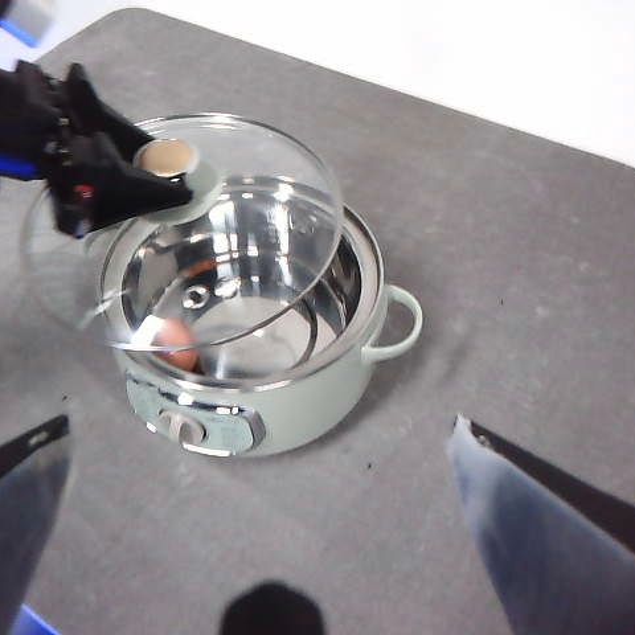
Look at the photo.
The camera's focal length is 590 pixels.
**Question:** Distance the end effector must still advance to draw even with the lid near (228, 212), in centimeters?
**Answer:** 44.4 cm.

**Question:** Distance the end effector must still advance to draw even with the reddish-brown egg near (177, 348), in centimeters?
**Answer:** 31.8 cm.

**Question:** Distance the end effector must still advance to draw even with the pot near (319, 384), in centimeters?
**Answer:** 28.8 cm.

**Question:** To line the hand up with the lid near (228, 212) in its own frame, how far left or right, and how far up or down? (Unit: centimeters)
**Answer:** You'd move 3.2 cm left and 4.0 cm down.

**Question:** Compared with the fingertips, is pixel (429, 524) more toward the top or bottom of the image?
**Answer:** Pixel (429, 524) is nearer the bottom of the image than the fingertips.

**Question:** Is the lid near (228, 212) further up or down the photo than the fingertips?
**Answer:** The lid near (228, 212) is further up in the photo.

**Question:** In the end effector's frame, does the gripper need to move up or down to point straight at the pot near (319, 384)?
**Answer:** Move down.

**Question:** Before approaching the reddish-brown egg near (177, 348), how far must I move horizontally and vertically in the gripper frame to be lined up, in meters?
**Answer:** It's 0.067 m left and 0.124 m down.

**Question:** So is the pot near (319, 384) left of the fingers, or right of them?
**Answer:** Easy: right.

